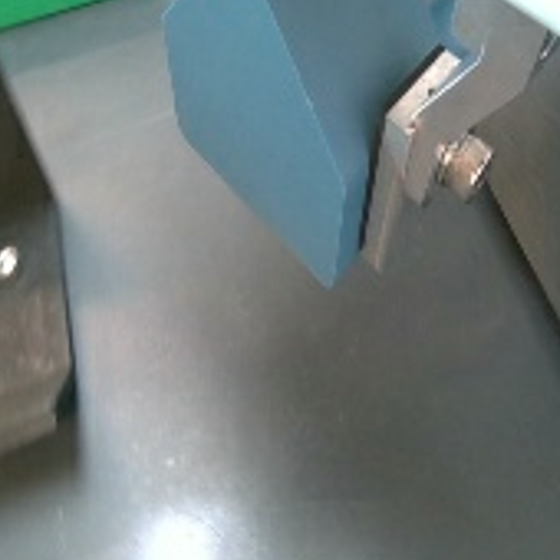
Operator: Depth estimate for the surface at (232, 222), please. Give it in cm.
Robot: Roughly 25.4 cm.
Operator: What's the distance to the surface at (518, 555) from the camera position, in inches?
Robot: Roughly 7.8 in.
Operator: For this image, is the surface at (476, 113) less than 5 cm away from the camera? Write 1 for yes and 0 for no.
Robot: 0
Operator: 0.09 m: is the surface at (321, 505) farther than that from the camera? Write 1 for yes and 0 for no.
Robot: 1
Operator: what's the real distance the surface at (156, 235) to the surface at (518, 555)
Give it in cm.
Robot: Roughly 18.4 cm.
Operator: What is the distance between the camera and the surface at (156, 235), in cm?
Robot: Roughly 25.0 cm.
